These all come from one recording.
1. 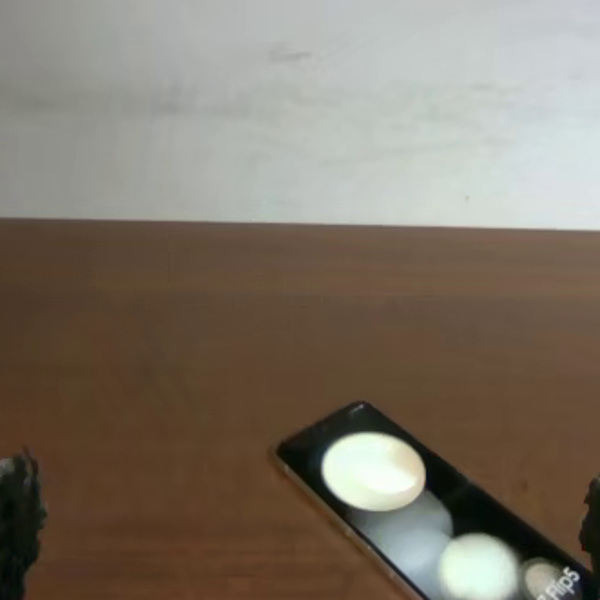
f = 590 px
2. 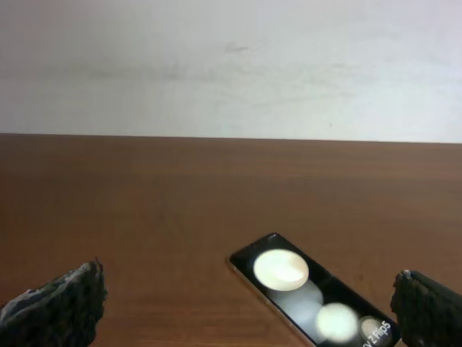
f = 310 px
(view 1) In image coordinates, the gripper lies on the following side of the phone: left.
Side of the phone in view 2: right.
